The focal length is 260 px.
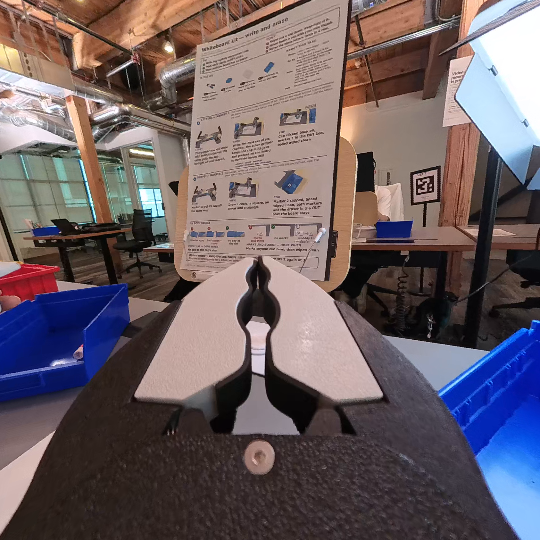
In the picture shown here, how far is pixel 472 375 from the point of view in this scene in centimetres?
25.3

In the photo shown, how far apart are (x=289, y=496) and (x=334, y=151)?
410 millimetres

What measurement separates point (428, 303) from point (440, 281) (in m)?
0.210

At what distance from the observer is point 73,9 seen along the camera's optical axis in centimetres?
313.1

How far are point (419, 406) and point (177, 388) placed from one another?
60 mm

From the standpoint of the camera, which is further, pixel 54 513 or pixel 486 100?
pixel 486 100

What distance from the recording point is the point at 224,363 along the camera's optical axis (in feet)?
0.234

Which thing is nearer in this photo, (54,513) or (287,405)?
(54,513)

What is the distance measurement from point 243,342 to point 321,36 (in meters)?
0.508

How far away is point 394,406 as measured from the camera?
0.063 m

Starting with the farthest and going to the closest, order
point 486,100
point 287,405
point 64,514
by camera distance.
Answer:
1. point 486,100
2. point 287,405
3. point 64,514

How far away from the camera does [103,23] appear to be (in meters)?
3.299

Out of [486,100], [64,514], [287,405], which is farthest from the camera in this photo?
[486,100]

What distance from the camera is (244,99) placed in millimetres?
459

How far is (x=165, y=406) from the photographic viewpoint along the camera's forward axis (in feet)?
0.199

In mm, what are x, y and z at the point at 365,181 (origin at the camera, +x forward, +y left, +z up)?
(2367, -847, 786)

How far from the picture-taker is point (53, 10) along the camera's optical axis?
2502mm

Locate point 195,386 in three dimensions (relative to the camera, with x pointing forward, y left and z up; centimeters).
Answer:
(6.5, 1.9, -3.0)

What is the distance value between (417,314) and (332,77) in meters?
1.905

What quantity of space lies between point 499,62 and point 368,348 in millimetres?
462

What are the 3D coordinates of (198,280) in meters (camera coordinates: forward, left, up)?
(0.463, 0.131, -0.019)

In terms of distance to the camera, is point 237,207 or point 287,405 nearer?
point 287,405

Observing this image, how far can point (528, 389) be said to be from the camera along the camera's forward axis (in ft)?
1.139
